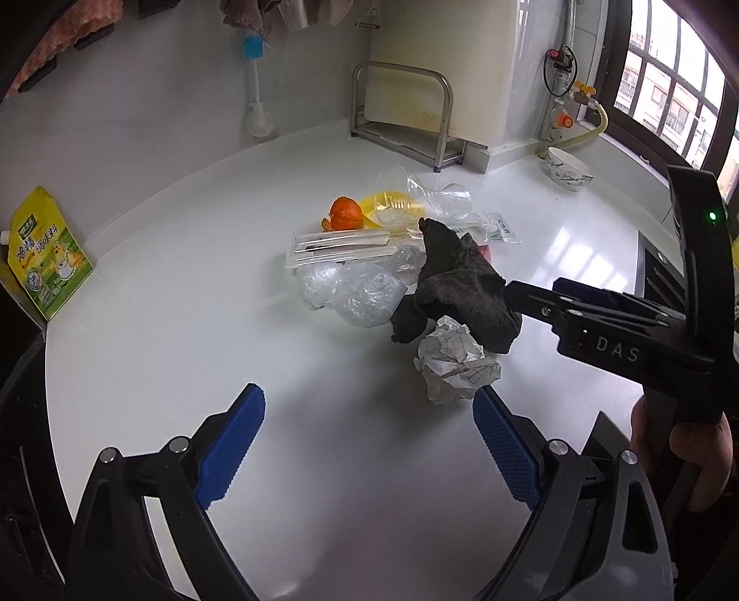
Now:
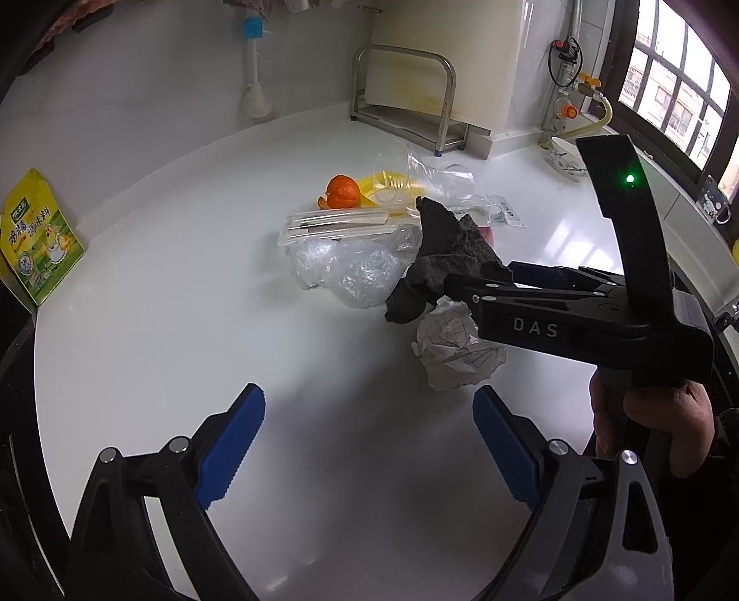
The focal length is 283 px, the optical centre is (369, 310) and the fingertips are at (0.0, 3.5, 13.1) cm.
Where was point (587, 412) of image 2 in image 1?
[585, 417]
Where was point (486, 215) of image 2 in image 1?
[483, 233]
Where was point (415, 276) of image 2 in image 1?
[424, 296]
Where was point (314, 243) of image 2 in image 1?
[320, 266]
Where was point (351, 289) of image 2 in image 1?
[355, 310]
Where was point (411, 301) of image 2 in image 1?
[415, 319]
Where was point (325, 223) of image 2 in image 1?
[330, 246]
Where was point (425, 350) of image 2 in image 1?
[425, 365]
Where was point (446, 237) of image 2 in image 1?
[449, 255]
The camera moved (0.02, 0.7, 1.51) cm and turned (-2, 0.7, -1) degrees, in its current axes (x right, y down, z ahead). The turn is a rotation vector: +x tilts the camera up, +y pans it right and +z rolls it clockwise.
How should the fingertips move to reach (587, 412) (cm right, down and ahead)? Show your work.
Same point in image 1: (585, 417)
Lens distortion: too large to triangulate
Depth ~ 17.8 cm
Right of the camera ~ 18.7 cm
Down from the camera ~ 8.8 cm
Offset = (right, down, depth) - fingertips = (18.7, 8.8, 17.8) - (0.0, 3.5, 13.1) = (18.7, 5.3, 4.7) cm
If I closed now, would that point be between the fingertips? no
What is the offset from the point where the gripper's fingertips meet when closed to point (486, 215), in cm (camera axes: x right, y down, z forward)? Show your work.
Same point in image 1: (483, 233)
Lens distortion: too large to triangulate
Depth ~ 24.6 cm
Right of the camera ~ 11.3 cm
Down from the camera ~ -9.2 cm
Offset = (right, down, depth) - fingertips = (11.3, -9.2, 24.6) - (0.0, 3.5, 13.1) = (11.3, -12.7, 11.5) cm
If I closed now, would that point be between the fingertips? no
